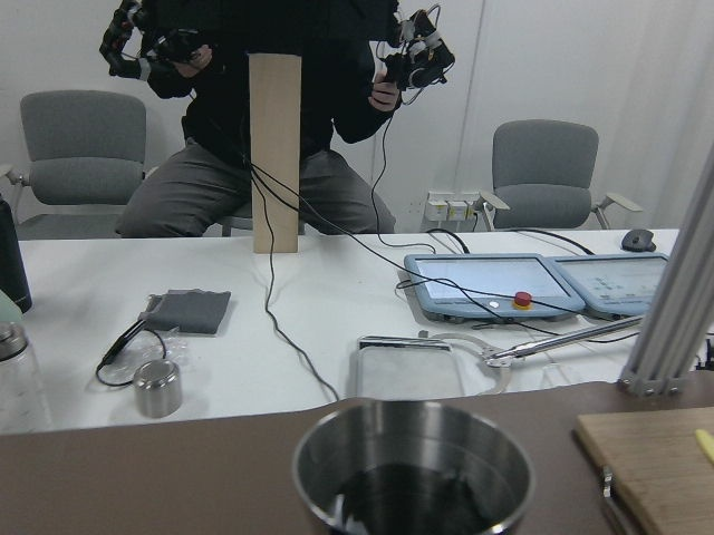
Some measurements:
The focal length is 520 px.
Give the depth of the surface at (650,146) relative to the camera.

96.7in

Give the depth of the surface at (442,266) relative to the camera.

40.2in

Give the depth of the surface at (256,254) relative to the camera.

43.0in

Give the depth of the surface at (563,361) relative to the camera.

31.8in

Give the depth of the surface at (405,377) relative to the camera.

27.9in

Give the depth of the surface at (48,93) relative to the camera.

73.9in

